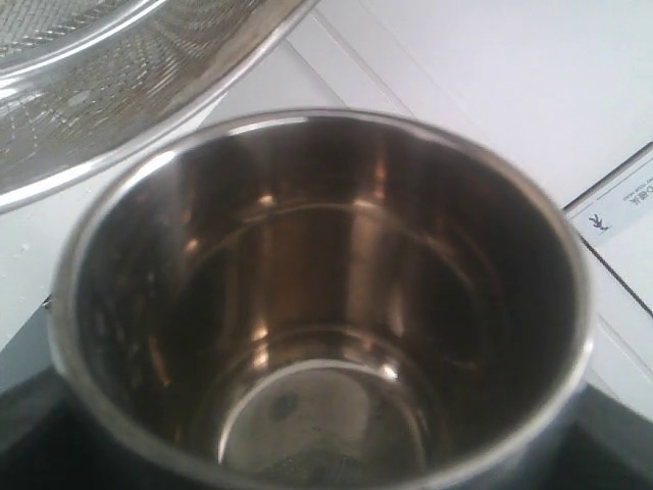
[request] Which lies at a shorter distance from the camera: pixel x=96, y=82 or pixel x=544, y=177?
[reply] Pixel x=96, y=82, I think.
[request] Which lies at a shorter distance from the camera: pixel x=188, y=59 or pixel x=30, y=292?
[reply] Pixel x=188, y=59, I think.
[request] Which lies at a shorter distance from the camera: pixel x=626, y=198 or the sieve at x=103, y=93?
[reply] The sieve at x=103, y=93, I think.
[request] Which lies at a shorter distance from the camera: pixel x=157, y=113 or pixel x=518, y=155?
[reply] Pixel x=157, y=113, I think.
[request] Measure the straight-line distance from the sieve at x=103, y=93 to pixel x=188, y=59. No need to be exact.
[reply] Just about 3 cm.
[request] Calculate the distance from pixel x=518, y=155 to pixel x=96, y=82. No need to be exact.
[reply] I get 72 cm.
